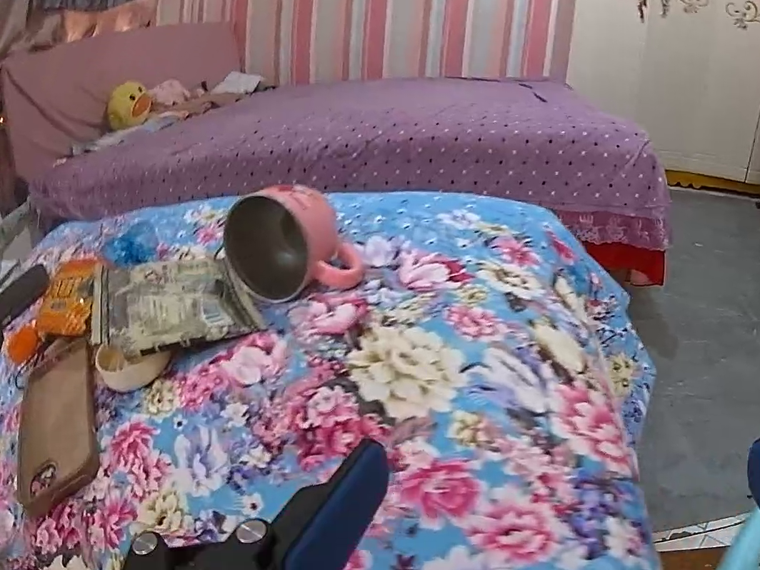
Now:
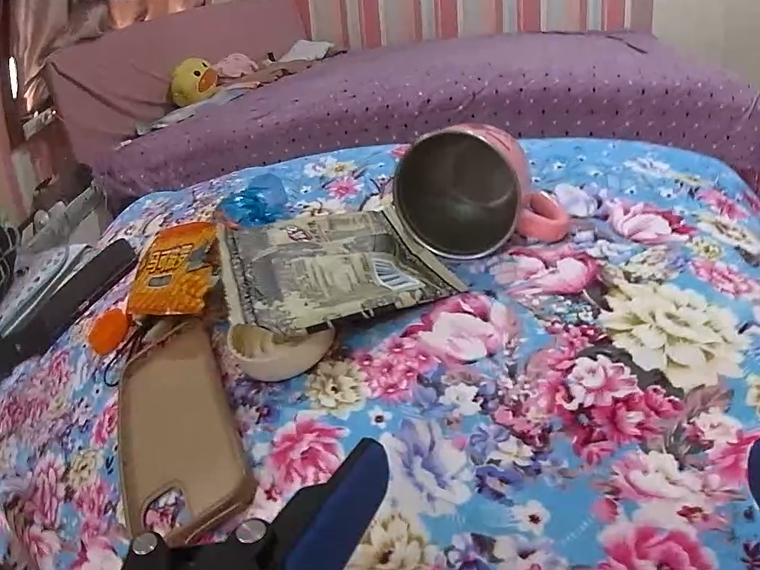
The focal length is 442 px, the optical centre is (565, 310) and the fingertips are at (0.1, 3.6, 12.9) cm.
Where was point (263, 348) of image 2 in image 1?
[121, 365]
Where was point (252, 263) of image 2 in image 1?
[114, 297]
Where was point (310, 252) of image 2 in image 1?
[155, 291]
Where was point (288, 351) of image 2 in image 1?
[131, 368]
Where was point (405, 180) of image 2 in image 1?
[231, 234]
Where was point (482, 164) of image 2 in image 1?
[286, 223]
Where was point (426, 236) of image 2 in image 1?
[248, 282]
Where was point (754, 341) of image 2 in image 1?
[473, 379]
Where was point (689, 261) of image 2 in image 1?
[447, 307]
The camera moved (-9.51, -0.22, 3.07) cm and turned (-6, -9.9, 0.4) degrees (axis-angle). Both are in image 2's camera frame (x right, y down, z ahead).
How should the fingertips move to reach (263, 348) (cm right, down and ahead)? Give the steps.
Match in image 1: (121, 365)
Lens distortion: too large to triangulate
Estimated depth ≈ 17.2 cm
Right of the camera ≈ -14.2 cm
Down from the camera ≈ 1.8 cm
Offset = (right, down, depth) − fingertips = (-14.2, 1.8, 17.2) − (0.1, 3.6, 12.9) = (-14.3, -1.8, 4.3) cm
Between the fingers? no
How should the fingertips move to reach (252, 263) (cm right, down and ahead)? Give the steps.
Match in image 1: (114, 297)
Lens distortion: too large to triangulate
Estimated depth ≈ 17.8 cm
Right of the camera ≈ -15.5 cm
Down from the camera ≈ -2.3 cm
Offset = (right, down, depth) − fingertips = (-15.5, -2.3, 17.8) − (0.1, 3.6, 12.9) = (-15.6, -5.9, 4.9) cm
Between the fingers? no
